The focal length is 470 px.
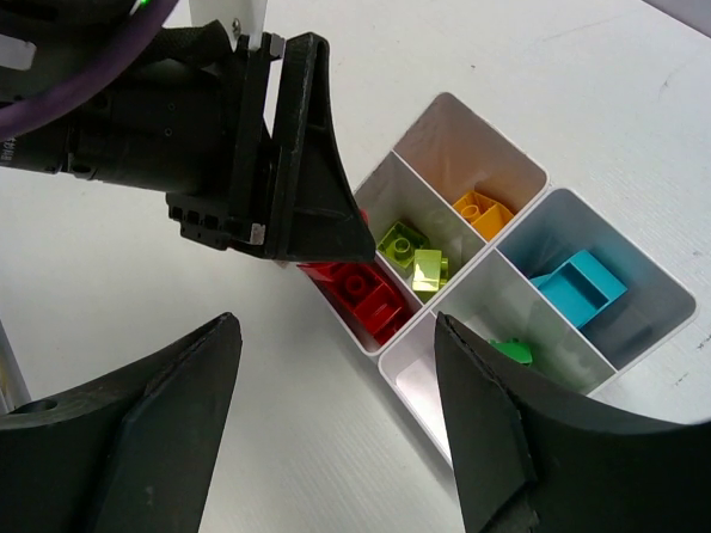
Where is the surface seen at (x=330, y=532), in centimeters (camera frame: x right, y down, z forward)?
(-1.8, 19.5, 33.8)

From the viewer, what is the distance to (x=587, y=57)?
1.471ft

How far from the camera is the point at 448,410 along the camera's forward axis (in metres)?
0.13

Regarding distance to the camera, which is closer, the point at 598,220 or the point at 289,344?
the point at 598,220

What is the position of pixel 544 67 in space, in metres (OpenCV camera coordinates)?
(0.184, -0.193, 0.454)

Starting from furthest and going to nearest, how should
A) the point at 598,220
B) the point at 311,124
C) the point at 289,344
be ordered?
the point at 289,344 → the point at 598,220 → the point at 311,124

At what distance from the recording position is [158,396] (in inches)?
3.52

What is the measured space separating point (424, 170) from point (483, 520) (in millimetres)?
290

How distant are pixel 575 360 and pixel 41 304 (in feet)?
1.59

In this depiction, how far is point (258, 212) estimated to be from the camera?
20.5 cm

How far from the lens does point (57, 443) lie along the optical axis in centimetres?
6.0

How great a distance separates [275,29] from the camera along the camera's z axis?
1.801 ft

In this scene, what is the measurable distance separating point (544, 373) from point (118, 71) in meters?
0.31

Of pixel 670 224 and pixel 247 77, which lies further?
pixel 670 224

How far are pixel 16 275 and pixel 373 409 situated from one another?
1.324 feet

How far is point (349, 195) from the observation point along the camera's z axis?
0.24 meters

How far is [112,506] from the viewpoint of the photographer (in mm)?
74

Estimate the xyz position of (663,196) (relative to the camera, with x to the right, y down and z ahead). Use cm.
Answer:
(25.5, -5.8, 38.4)

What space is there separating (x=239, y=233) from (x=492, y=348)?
0.12m

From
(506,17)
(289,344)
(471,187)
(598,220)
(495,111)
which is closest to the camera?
(598,220)

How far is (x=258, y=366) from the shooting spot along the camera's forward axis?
39.6 cm

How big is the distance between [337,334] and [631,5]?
17.03 inches

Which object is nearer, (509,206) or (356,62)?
(509,206)
